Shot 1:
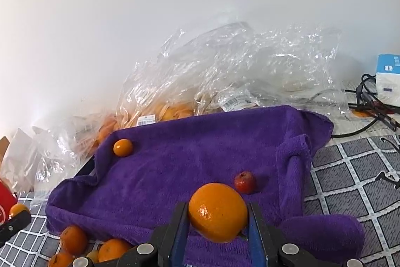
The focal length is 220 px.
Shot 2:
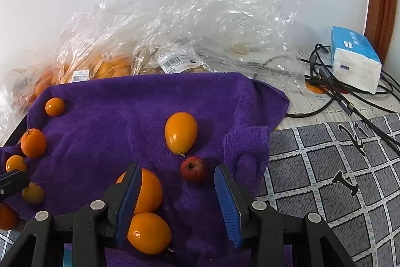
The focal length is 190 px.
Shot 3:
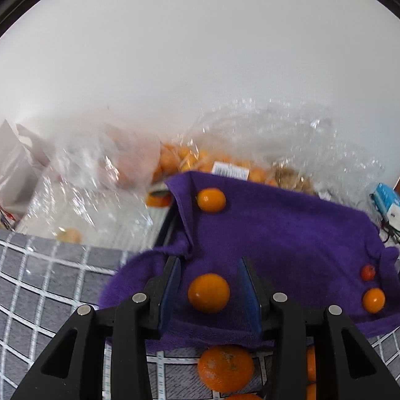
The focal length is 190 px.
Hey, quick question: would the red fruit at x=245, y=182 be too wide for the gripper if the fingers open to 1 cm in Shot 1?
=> Yes.
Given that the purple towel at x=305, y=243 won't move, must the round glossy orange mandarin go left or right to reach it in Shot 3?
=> right
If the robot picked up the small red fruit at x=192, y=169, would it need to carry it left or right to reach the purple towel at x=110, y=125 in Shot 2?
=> left
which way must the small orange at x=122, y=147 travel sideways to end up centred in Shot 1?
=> right
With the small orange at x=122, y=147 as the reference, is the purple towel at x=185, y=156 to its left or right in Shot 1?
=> right
